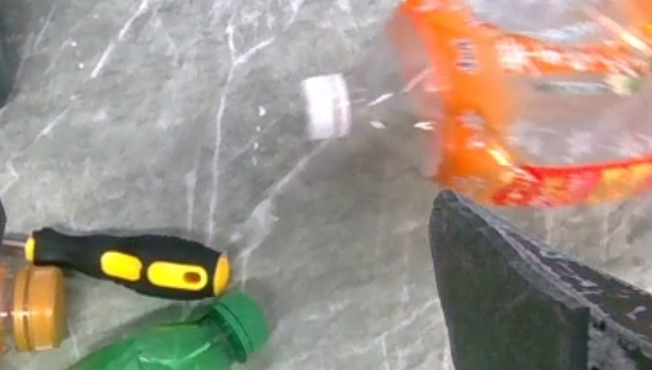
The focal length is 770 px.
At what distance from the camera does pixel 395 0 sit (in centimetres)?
46.4

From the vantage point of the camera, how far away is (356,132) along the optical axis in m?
0.435

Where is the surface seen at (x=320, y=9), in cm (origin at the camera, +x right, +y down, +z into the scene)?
(-0.4, -10.6, 46.0)

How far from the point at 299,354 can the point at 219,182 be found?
100 mm

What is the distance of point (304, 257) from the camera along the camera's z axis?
40.8 cm

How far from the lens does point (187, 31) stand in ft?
1.475

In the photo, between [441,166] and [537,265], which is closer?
[537,265]

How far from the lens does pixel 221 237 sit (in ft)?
1.339

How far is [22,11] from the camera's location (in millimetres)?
447

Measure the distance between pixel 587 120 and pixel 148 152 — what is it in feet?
0.741

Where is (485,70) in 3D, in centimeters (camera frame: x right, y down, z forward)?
(7.1, -5.2, 35.1)

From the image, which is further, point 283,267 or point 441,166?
point 283,267

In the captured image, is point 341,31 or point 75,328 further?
point 341,31

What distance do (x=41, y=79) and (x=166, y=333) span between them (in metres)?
0.179

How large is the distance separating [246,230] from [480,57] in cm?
15.1

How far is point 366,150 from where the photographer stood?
16.96 inches

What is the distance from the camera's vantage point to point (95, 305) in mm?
392

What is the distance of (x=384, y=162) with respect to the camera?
429 millimetres

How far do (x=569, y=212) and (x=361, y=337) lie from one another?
13.0cm

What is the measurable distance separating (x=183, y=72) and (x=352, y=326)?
17.2cm

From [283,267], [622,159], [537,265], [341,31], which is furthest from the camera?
[341,31]

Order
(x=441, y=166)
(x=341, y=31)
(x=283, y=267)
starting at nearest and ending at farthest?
(x=441, y=166) < (x=283, y=267) < (x=341, y=31)

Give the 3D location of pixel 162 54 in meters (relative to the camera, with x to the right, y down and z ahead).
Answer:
(-0.097, -0.077, 0.443)
